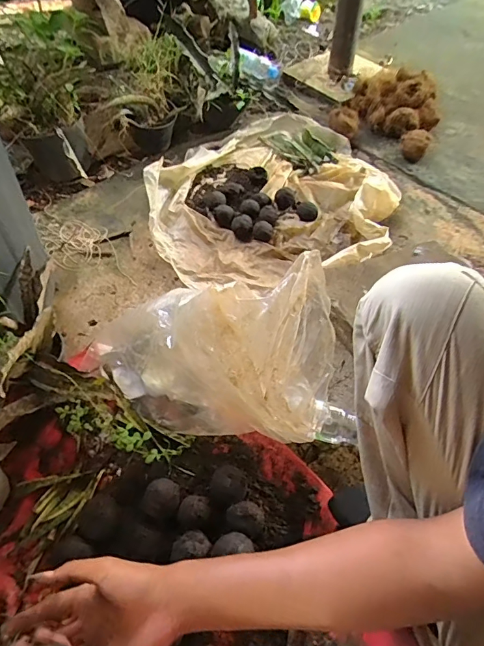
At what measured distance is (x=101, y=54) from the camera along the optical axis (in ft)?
4.739

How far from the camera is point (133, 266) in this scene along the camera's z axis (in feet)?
3.318

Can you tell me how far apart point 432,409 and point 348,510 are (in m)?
0.312

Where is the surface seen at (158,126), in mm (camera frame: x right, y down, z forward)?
(-235, -553, 1202)

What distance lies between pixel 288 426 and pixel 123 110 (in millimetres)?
1044

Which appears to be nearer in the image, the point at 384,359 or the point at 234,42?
the point at 384,359

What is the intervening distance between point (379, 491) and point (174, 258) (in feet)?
2.321

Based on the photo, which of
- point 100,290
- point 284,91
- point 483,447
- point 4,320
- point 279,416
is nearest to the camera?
point 483,447

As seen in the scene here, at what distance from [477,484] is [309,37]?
1922 millimetres

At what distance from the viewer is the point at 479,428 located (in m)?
0.351

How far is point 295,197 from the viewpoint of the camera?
44.64 inches

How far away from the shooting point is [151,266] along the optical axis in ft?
3.312

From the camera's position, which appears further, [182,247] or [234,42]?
[234,42]

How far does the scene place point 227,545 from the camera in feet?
1.957

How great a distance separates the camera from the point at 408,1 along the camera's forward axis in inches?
75.59

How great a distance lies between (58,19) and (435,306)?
1.240 metres

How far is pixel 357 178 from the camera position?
1.151 meters

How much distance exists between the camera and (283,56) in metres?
1.710

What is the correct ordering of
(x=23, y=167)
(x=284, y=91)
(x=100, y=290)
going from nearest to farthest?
1. (x=100, y=290)
2. (x=23, y=167)
3. (x=284, y=91)

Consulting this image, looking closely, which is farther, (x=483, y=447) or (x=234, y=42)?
(x=234, y=42)

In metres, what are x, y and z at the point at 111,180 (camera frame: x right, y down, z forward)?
(-0.372, -0.407, 1.220)

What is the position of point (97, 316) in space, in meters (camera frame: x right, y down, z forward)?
(-0.314, -0.013, 0.928)

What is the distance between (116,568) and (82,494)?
355 mm
